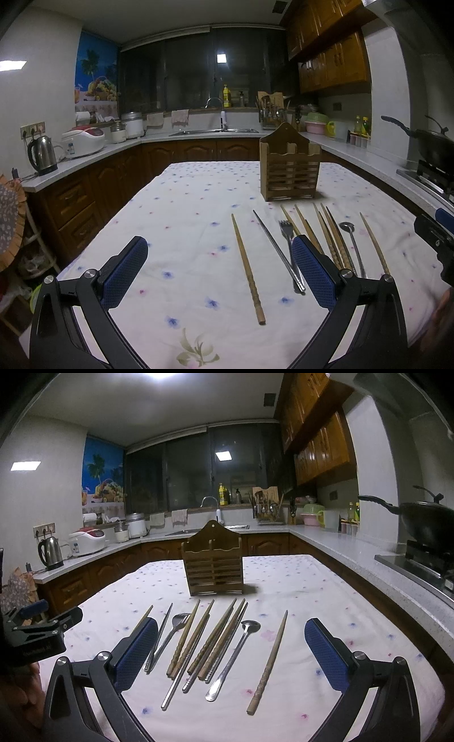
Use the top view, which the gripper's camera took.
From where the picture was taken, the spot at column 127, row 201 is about 130 centimetres away.
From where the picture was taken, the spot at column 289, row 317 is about 14 centimetres away.
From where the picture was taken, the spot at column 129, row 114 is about 161 centimetres away.
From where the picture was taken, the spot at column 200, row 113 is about 186 centimetres away.
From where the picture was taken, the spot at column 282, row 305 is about 16 centimetres away.
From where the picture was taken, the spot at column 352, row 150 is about 79 centimetres away.
